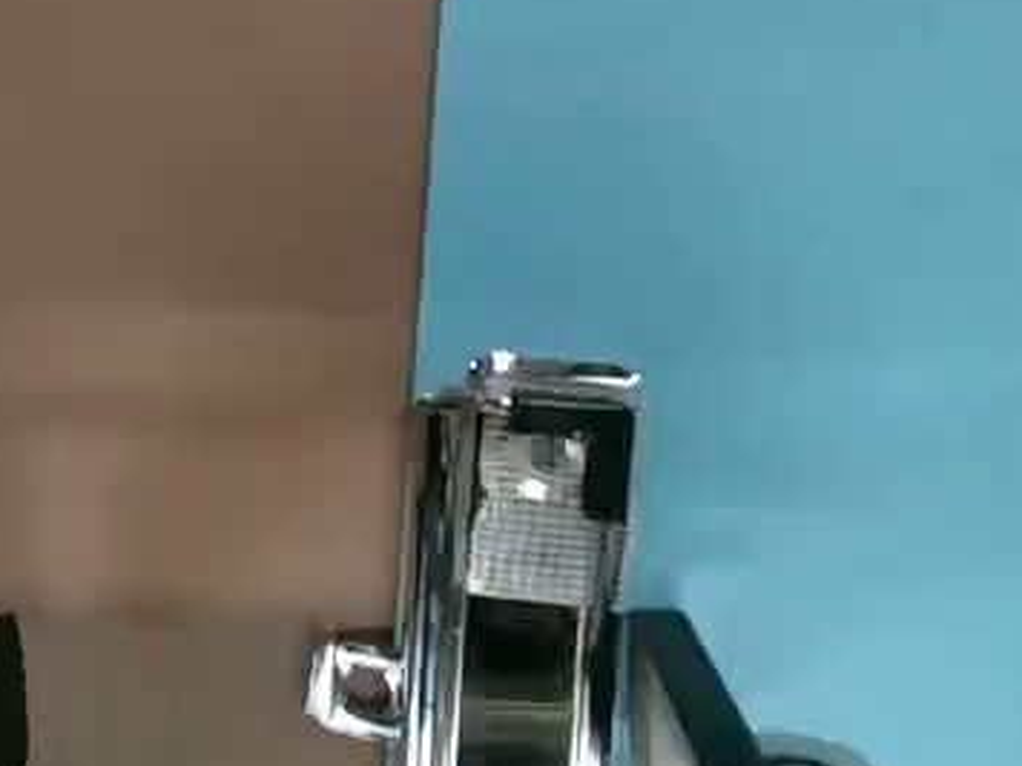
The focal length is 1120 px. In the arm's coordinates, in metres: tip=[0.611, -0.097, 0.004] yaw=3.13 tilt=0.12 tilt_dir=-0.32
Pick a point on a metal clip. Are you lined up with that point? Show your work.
Metal clip: pixel (486, 689)
Going straight down, the gripper lands at: (336, 626)
Gap right in the picture ≈ 0.021 m
Gap up in the picture ≈ -0.004 m
Picture right, in the arm's axes = (cos(yaw), sin(yaw)) = (cos(3.13), sin(3.13)) = (-1.000, 0.012)
Picture up, in the arm's axes = (-sin(yaw), cos(yaw)) = (-0.012, -1.000)
Move = gap right · picture right + gap up · picture up = 0.021 · (-1.000, 0.012) + (-0.004) · (-0.012, -1.000) = (-0.021, 0.004) m
Target = tip + move = (0.611, -0.097) + (-0.021, 0.004) = (0.590, -0.093) m
Length of the move = √((-0.021)² + 0.004²) = 0.021 m
Lined up (within 0.02 m)? 0.021 ≥ 0.02, so no
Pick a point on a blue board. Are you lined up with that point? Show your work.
Blue board: pixel (925, 187)
Going straight down, the gripper lands at: (336, 626)
Gap right in the picture ≈ 0.076 m
Gap up in the picture ≈ 0.061 m
Picture right, in the arm's axes = (cos(yaw), sin(yaw)) = (cos(3.13), sin(3.13)) = (-1.000, 0.012)
Picture up, in the arm's axes = (-sin(yaw), cos(yaw)) = (-0.012, -1.000)
Move = gap right · picture right + gap up · picture up = 0.076 · (-1.000, 0.012) + 0.061 · (-0.012, -1.000) = (-0.077, -0.060) m
Target = tip + move = (0.611, -0.097) + (-0.077, -0.060) = (0.534, -0.157) m
Length of the move = √((-0.077)² + (-0.060)²) = 0.098 m
Lined up (within 0.02 m)? 0.098 ≥ 0.02, so no
